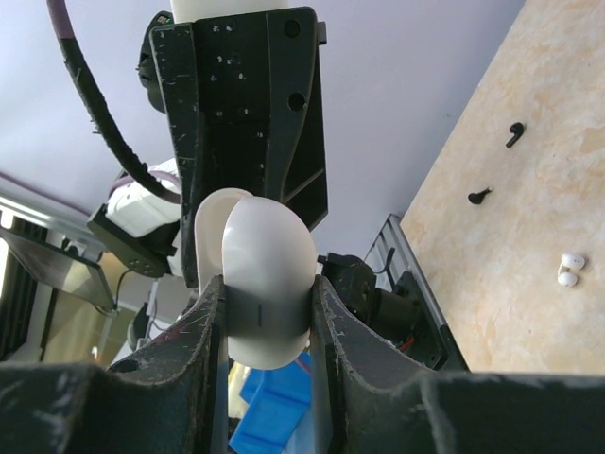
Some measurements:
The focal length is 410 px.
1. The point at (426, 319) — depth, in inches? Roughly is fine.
about 21 in
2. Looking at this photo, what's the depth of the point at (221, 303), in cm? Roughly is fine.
about 12 cm
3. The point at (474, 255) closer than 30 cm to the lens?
no
